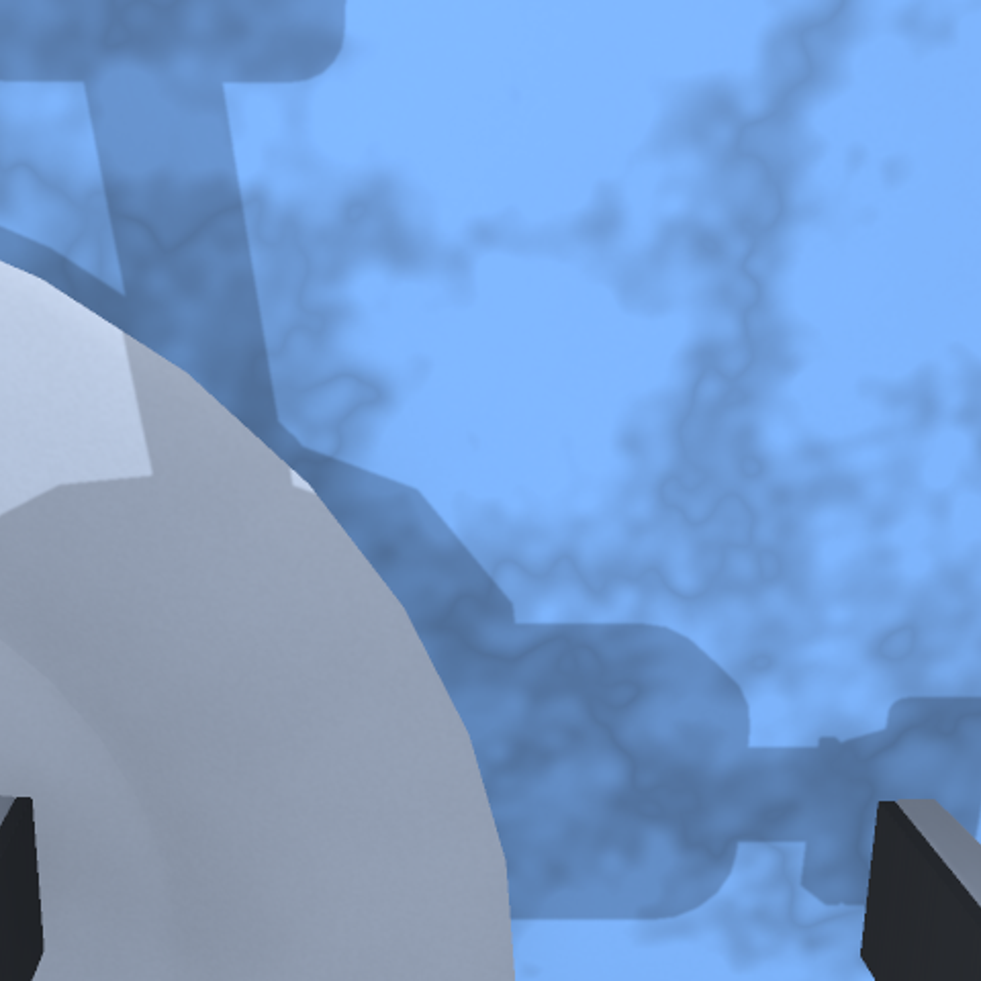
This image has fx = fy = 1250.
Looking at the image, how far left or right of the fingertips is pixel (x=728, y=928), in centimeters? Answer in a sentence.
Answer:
With respect to the gripper tips, the lateral displacement of pixel (x=728, y=928) is 3.8 centimeters right.
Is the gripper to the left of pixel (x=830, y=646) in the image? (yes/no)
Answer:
yes
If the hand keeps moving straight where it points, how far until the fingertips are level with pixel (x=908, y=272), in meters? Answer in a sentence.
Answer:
In the gripper's forward direction, the gap from the tips to pixel (x=908, y=272) measures 0.006 meters.
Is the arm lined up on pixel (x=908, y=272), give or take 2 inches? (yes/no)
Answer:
no
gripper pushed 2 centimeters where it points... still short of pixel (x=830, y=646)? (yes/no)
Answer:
no
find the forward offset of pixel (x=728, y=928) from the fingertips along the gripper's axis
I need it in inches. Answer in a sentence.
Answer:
The approach-axis offset between the TCP and pixel (x=728, y=928) is 0.4 inches.
